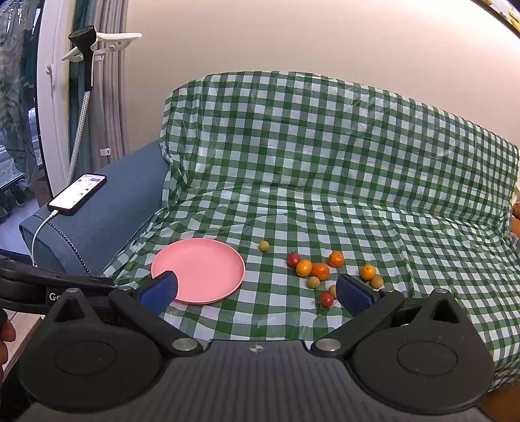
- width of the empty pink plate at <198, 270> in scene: 20.3 centimetres
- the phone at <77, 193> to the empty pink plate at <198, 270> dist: 32.2 centimetres
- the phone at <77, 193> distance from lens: 41.8 centimetres
